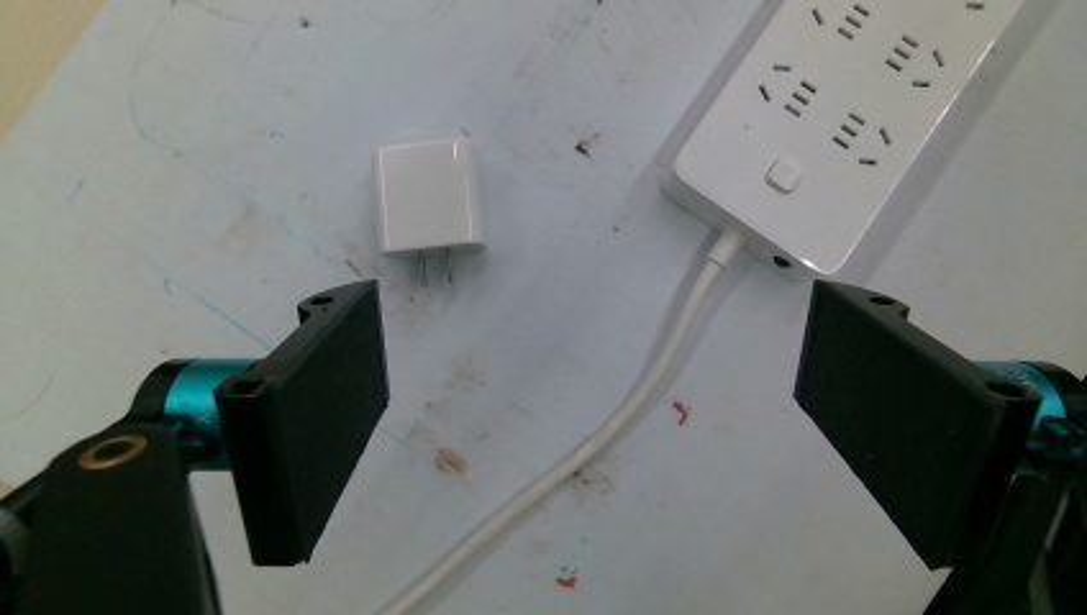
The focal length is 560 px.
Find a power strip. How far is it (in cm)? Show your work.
Location: (798, 155)
Endpoints: (759, 39), (922, 150)
Span in pixels = √((922 - 759)² + (150 - 39)²) = 197 px
Physical span ≈ 8.6 cm
Depth = focal length × physical span / span in pixels = 560 × 8.6 / 197 = 24.4 cm
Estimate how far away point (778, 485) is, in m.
0.262
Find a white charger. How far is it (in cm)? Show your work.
Location: (429, 175)
Endpoints: (380, 218), (479, 207)
Span in pixels = √((479 - 380)² + (218 - 207)²) = 100 px
Physical span ≈ 4.6 cm
Depth = focal length × physical span / span in pixels = 560 × 4.6 / 100 = 25.8 cm
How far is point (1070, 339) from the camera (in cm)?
26.2
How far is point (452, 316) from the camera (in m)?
0.271
